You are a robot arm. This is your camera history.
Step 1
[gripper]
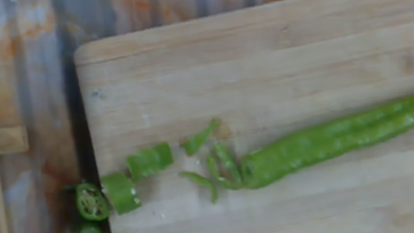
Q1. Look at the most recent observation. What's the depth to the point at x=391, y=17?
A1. roughly 0.435 m

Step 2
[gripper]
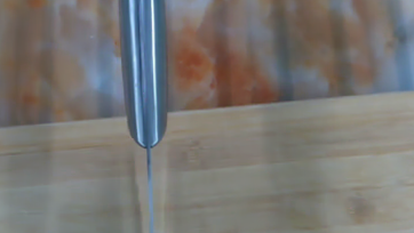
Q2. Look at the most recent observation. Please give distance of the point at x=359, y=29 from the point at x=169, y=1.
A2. roughly 0.132 m

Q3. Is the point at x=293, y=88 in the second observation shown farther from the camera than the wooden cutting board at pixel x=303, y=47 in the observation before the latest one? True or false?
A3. false

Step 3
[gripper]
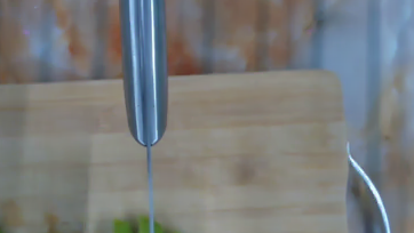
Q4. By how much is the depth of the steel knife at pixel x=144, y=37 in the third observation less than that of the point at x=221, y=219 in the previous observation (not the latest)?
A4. 0.141 m

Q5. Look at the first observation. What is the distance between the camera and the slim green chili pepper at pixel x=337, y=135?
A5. roughly 0.414 m

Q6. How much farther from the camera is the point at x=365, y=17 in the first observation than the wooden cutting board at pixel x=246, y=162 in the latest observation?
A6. 0.074 m

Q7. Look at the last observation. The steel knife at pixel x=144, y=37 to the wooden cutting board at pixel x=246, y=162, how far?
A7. roughly 0.206 m

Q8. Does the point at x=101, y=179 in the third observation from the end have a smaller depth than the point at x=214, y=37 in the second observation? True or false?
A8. false

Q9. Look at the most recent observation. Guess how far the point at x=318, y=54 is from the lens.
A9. roughly 0.390 m

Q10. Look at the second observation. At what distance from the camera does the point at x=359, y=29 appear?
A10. roughly 0.368 m

